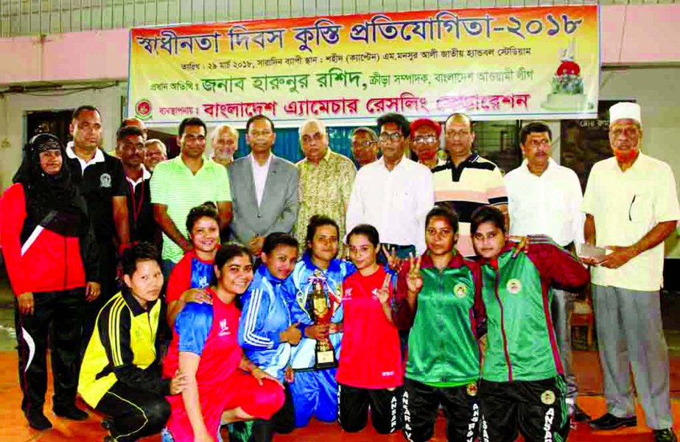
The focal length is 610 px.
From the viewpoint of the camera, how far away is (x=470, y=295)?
3490 mm

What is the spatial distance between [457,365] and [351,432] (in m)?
1.00

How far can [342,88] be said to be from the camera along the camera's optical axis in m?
6.94

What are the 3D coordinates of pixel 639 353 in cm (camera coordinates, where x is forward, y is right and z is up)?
(387, 190, -84)

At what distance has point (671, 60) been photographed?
23.2ft

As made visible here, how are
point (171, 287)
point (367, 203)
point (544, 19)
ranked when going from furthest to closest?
1. point (544, 19)
2. point (367, 203)
3. point (171, 287)

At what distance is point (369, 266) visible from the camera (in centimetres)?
392

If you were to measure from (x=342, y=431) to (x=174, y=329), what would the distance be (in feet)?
4.47

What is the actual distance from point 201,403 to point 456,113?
2.63 metres

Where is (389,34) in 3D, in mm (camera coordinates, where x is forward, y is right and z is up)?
(6883, 557, 2106)

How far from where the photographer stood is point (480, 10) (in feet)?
22.0

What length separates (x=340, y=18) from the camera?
6.95 metres

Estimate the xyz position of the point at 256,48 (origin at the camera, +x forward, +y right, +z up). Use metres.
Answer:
(7.14, -0.97, 2.02)

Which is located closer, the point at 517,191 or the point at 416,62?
the point at 517,191

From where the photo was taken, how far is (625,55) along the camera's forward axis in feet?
23.4

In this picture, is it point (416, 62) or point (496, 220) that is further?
point (416, 62)

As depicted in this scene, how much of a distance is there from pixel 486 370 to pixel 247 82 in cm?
486

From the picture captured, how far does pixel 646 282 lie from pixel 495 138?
519 centimetres

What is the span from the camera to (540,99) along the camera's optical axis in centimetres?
661

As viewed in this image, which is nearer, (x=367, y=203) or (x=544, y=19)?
(x=367, y=203)

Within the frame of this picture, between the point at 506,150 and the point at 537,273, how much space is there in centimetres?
566

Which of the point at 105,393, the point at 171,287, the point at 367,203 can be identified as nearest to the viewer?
the point at 105,393

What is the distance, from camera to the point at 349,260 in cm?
436
